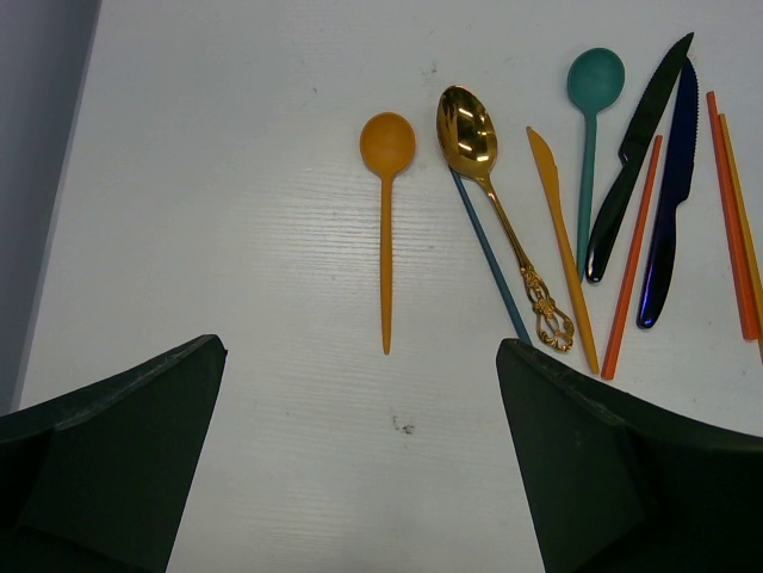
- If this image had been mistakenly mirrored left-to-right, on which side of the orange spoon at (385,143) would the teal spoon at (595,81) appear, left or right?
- Left
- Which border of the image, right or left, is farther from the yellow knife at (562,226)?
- Left
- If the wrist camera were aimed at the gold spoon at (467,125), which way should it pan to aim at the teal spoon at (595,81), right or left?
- Right
